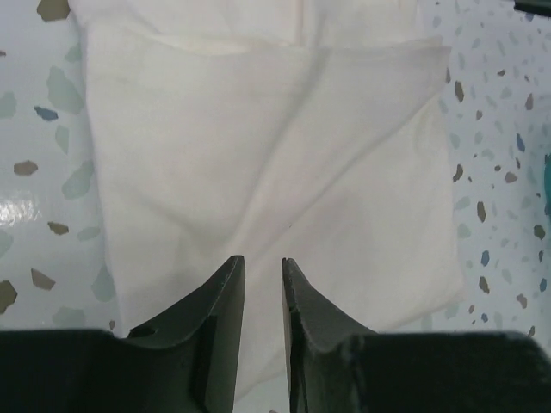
<question>Ignoring left-right and up-down, how far ahead of the fingers along the approach axis is the white cloth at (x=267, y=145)? A rough figure will do.</question>
<answer>Roughly 11 centimetres</answer>
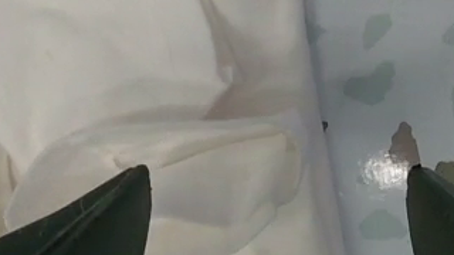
<question>Ignoring left-right and up-down, how far ahead of the fingers along the approach axis is the white cloth at (x=61, y=6)? A rough figure will do.</question>
<answer>Roughly 11 centimetres</answer>
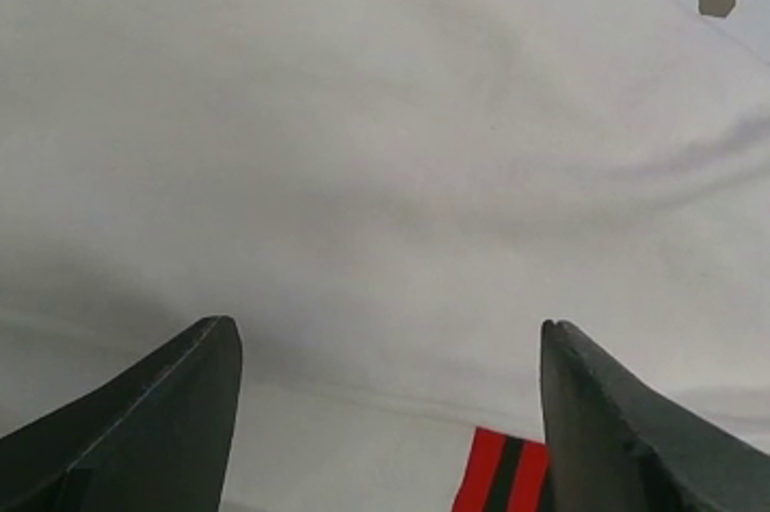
<question>Ignoring left-right and up-down, how far ahead of the fingers along the approach axis is the white cloth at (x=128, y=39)? A rough figure will do.</question>
<answer>Roughly 6 centimetres</answer>
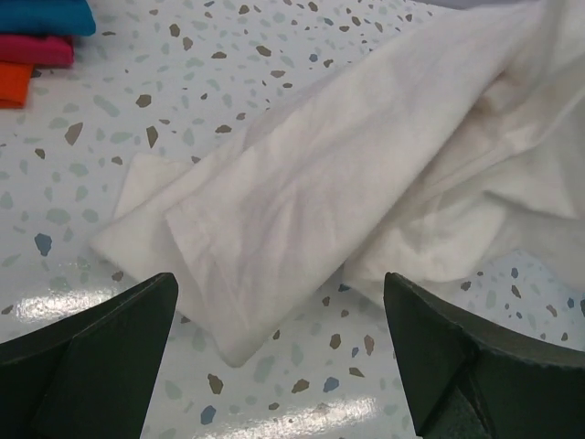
<question>Ignoring left-right and up-down, how far ahead of the fingers along the approach axis is the cloth at (x=47, y=50)? A rough figure will do.</question>
<answer>Roughly 27 centimetres</answer>
